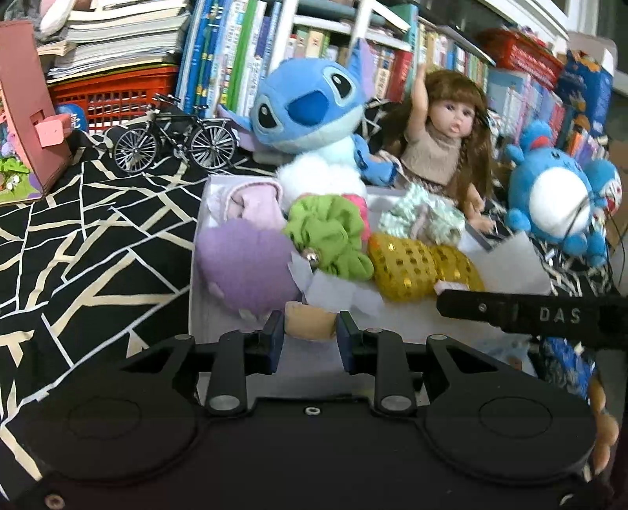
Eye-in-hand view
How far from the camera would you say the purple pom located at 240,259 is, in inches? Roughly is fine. 7 in.
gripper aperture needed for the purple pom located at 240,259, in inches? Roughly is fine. 2 in.
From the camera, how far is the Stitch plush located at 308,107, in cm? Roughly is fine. 31 cm.
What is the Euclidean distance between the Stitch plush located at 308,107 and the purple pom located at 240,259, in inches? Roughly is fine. 8 in.
